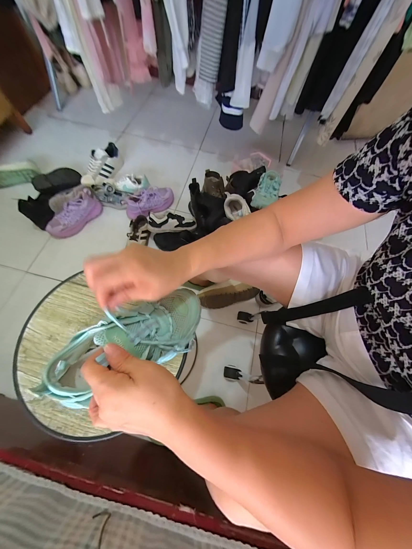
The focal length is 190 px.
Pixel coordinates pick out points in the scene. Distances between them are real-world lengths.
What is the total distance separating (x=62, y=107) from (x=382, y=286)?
6.602 feet

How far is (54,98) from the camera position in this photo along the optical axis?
121.3cm

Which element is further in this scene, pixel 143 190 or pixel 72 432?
pixel 143 190

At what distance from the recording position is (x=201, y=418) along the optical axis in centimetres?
19.3

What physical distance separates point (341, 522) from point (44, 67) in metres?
1.98

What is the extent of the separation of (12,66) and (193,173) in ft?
3.54

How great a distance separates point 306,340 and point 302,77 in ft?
3.47

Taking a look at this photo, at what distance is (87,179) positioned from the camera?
3.116ft

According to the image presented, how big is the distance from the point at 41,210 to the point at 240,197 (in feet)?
3.03

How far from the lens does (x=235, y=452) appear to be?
18.7 centimetres

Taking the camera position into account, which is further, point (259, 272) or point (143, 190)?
point (143, 190)

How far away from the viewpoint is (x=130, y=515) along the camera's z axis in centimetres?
32.9

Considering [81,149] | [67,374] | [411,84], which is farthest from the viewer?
[81,149]

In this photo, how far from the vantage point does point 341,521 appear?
17.0 centimetres

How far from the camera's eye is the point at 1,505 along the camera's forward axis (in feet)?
0.94

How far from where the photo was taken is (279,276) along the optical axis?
1.252ft

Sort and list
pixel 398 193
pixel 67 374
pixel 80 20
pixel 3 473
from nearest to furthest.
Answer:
pixel 398 193 → pixel 67 374 → pixel 3 473 → pixel 80 20

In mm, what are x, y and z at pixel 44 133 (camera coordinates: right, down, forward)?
(-1010, -884, 1167)

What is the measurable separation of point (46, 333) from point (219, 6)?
1.07 metres

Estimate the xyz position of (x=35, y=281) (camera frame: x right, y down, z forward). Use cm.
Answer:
(-71.6, 3.0, 78.3)

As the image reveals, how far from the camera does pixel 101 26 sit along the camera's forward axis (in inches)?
31.03

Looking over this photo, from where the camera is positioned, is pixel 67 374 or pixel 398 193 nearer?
pixel 398 193

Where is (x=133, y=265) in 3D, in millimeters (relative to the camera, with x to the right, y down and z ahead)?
(-83, -10, 213)
